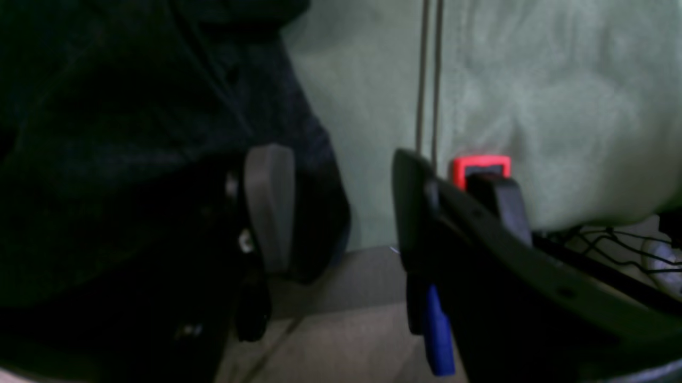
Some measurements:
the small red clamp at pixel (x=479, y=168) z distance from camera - 153 millimeters
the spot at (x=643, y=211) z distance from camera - 171 millimeters
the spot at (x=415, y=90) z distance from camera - 150 millimeters
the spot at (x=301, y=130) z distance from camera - 136 millimeters
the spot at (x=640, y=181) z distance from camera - 166 millimeters
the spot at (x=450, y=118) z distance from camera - 153 millimeters
